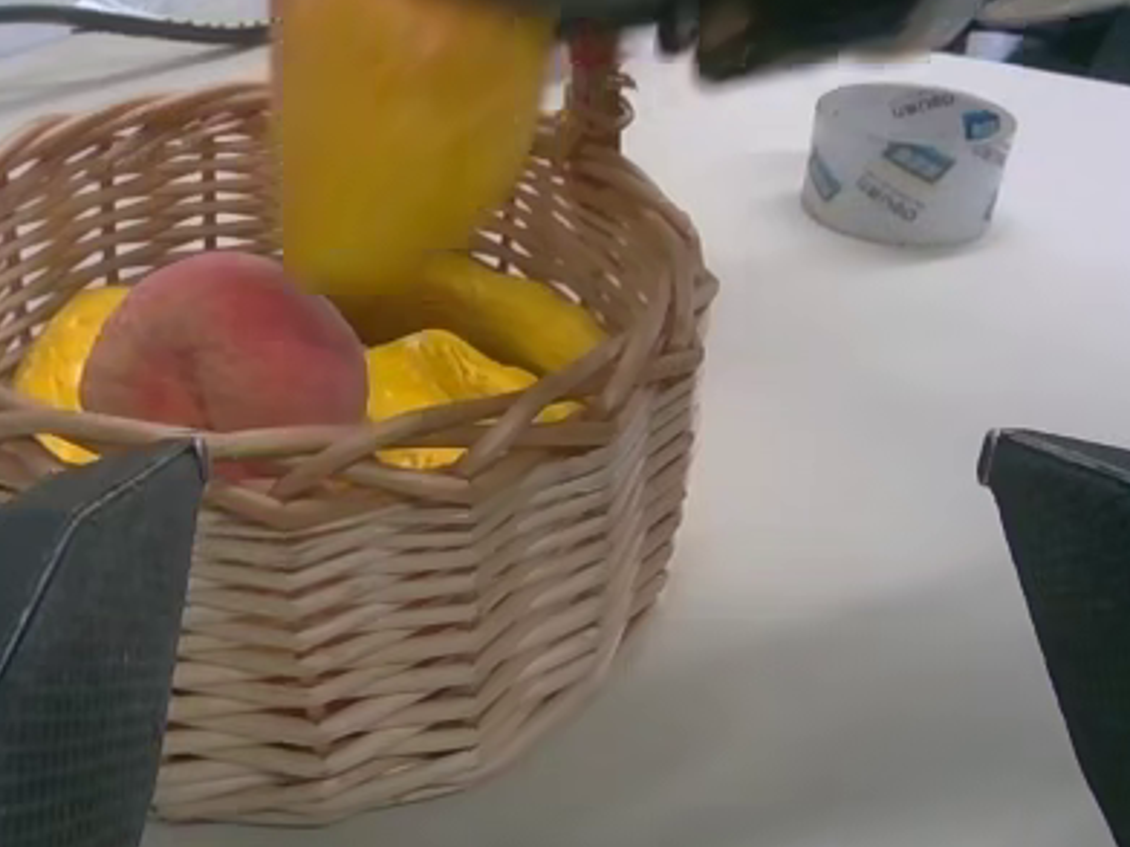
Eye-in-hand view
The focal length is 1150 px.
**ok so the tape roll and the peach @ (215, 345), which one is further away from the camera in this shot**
tape roll

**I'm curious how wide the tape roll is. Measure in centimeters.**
8.3

